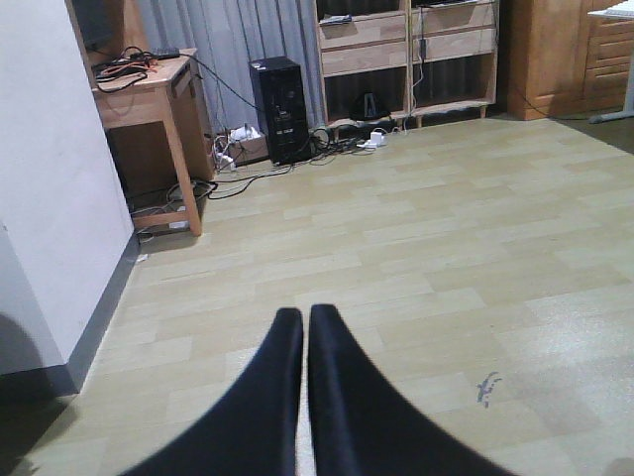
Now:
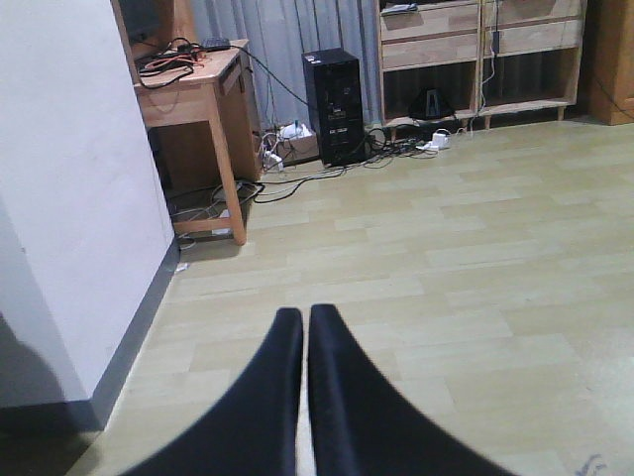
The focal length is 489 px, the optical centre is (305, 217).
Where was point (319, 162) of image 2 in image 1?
[268, 161]
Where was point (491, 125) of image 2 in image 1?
[423, 124]
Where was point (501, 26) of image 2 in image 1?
[427, 34]
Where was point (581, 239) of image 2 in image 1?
[494, 214]
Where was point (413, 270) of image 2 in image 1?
[352, 247]
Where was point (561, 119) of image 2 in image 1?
[483, 117]
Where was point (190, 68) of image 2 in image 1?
[144, 74]
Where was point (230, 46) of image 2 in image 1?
[180, 54]
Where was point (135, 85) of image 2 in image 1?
[93, 90]
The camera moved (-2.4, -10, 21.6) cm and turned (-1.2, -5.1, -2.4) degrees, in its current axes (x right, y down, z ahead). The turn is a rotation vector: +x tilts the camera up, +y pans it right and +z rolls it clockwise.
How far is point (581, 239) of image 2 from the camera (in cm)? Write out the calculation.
In image 1: (494, 214)
Lens distortion: small
Without the rotation = (494, 214) rotated by (1.2, 5.1, 2.4) degrees = (546, 213)
Disparity in x = 546 - 581 = -35 px
Pixels from centre = 546 - 305 = 241 px
Depth = (focal length * move right - pixels from centre * move ahead) / disparity = (489 * (-2.4) - 241 * 21.6) / (-35) = (-1173.6 - 5205.6) / (-35) = -6379.2 / (-35) = 182.3 cm
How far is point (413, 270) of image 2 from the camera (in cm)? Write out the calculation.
In image 1: (352, 247)
Lens distortion: small
Without the rotation = (352, 247) rotated by (1.2, 5.1, 2.4) degrees = (395, 240)
Disparity in y = 240 - 270 = -30 px
Pixels from centre = 240 - 217 = 23 px
Depth = (focal length * move down - pixels from centre * move ahead) / disparity = (489 * (-10) - 23 * 21.6) / (-30) = (-4890 - 496.8) / (-30) = -5386.8 / (-30) = 179.6 cm
